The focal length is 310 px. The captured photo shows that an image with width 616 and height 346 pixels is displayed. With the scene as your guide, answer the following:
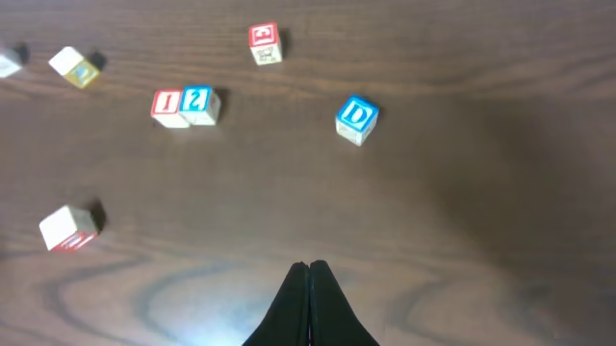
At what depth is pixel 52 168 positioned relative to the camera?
1.148ft

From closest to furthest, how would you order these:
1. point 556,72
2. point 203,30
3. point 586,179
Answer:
1. point 586,179
2. point 556,72
3. point 203,30

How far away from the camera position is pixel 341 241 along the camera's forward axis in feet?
0.943

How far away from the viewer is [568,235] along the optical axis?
0.265m

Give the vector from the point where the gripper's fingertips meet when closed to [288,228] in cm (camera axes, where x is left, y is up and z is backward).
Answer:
(1.6, -1.9, -20.2)

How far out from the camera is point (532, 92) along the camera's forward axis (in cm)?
30.9

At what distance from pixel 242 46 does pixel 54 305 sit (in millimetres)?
334

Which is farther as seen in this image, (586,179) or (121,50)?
(121,50)

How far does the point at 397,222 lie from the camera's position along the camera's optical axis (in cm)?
28.6

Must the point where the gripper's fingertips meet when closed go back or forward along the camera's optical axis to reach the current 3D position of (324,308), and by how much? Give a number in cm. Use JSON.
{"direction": "back", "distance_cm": 2.8}

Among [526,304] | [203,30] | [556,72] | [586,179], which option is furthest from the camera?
[203,30]

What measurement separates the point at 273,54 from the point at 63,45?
0.294 metres

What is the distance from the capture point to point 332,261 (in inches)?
11.15

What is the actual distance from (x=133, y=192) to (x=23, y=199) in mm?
131

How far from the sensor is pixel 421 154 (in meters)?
0.304

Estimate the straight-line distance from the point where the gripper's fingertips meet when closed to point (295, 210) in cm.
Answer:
20.7

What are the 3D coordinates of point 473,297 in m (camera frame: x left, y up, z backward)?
(-0.141, -0.106, -0.260)

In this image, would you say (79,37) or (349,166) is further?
(79,37)

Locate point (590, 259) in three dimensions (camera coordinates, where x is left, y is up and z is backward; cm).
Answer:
(-23.8, -7.3, -25.8)

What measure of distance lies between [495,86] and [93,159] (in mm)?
438

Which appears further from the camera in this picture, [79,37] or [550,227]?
[79,37]

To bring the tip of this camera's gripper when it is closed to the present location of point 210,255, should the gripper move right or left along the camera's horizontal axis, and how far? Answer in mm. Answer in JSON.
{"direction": "left", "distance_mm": 90}

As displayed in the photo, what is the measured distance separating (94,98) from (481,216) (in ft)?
1.454

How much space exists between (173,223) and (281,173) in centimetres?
11.9

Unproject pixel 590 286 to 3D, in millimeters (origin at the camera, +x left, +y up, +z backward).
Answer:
(-232, -94, -252)

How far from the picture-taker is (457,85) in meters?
0.322

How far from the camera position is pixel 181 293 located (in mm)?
290
